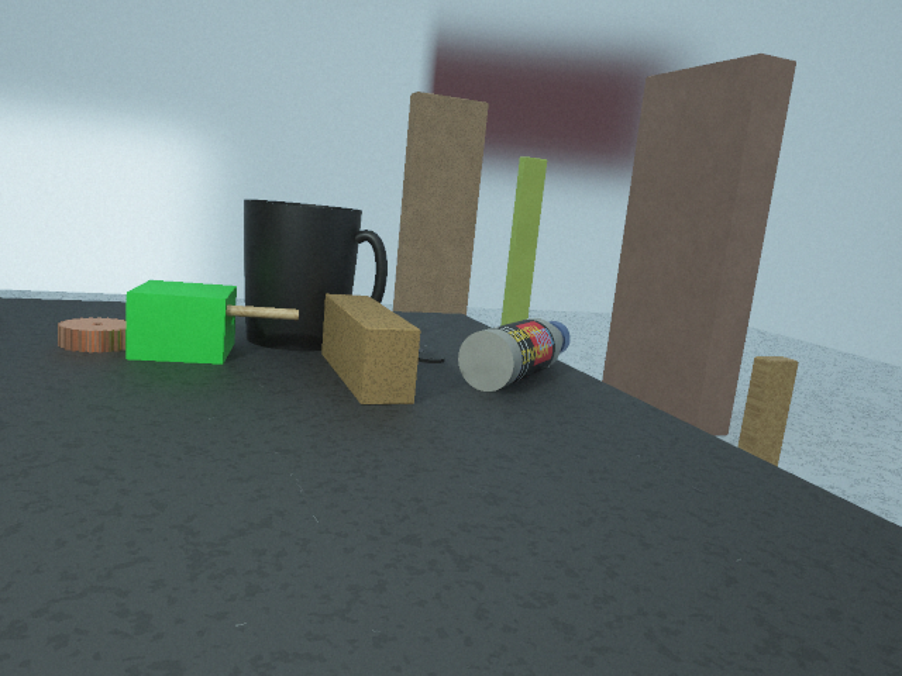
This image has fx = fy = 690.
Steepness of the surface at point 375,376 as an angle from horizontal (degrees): 90
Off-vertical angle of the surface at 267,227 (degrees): 2
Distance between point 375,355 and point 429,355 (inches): 5.9
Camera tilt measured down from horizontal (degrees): 11
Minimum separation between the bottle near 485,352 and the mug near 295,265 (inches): 4.0
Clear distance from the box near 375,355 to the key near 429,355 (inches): 1.6
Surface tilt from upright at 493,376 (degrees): 0
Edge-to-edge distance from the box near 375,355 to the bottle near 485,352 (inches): 1.8
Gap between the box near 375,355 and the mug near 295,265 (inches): 0.4
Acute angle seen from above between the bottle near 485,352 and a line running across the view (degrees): 61
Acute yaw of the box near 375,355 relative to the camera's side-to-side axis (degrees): 69
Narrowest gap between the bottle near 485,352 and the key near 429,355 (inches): 1.7
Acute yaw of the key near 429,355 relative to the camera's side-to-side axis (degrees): 70
